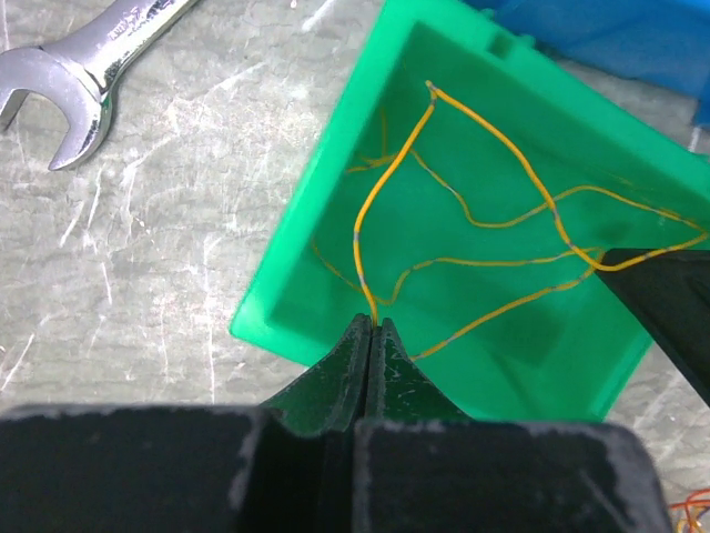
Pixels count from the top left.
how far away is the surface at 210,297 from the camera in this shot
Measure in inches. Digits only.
9.5
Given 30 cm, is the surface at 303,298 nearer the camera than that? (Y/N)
Y
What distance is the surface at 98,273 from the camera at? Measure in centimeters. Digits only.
23.9
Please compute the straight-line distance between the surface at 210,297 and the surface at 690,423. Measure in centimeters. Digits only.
27.8
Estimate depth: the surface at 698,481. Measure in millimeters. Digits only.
271
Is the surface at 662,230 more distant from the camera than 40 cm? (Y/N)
N
